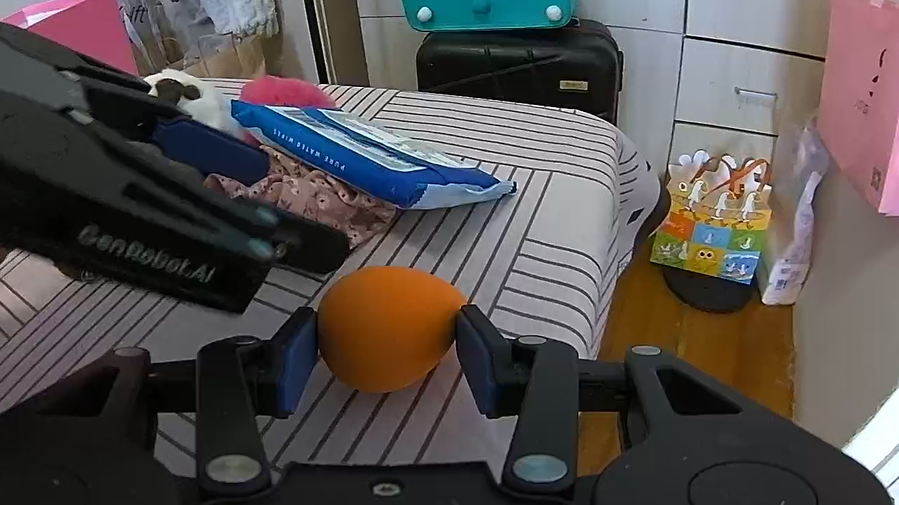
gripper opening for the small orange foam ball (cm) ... 4
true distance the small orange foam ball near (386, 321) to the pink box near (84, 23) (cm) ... 37
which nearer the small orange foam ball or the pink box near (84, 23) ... small orange foam ball
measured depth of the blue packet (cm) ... 22
